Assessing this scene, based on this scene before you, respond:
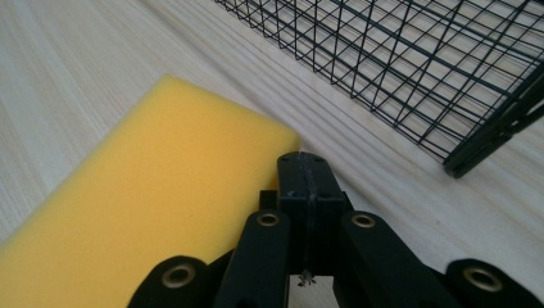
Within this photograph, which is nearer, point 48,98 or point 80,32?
point 48,98

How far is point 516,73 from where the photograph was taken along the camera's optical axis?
0.143 m

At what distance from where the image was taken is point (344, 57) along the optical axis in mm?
158

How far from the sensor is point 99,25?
19.4 cm

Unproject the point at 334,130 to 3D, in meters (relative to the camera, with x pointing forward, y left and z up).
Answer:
(0.138, -0.031, 0.012)

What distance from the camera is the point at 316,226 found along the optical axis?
0.073m

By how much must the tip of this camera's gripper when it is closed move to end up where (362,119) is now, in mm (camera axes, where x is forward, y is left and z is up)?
(27, -37, 23)

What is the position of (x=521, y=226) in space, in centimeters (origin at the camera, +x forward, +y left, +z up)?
(11.0, -10.0, -2.9)

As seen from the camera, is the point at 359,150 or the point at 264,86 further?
the point at 264,86

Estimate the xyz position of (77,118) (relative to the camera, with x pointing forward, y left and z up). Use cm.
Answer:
(15.7, 11.0, 2.0)

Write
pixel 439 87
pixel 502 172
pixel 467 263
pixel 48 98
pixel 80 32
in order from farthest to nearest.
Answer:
pixel 80 32
pixel 48 98
pixel 439 87
pixel 502 172
pixel 467 263

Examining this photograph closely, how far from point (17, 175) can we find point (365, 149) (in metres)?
0.177

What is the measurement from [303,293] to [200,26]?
0.168 meters

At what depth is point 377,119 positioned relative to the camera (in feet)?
0.455

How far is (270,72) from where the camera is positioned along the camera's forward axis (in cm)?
15.9

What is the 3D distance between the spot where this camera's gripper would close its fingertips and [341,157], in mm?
31

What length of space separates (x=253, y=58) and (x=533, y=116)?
130 mm

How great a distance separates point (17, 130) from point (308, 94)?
166mm

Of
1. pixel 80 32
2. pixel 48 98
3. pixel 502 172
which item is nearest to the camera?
pixel 502 172

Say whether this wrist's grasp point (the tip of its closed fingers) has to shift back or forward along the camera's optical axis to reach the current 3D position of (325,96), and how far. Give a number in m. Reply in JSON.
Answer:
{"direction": "forward", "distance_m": 0.035}

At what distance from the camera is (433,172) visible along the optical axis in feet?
0.405

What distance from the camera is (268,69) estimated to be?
0.524 ft

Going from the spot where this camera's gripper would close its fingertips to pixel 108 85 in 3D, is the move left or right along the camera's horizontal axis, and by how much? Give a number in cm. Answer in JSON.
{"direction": "left", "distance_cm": 10.7}

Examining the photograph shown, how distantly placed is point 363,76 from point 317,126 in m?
0.038

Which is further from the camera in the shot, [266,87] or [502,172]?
[266,87]

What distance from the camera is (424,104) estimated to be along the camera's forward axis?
13.9cm
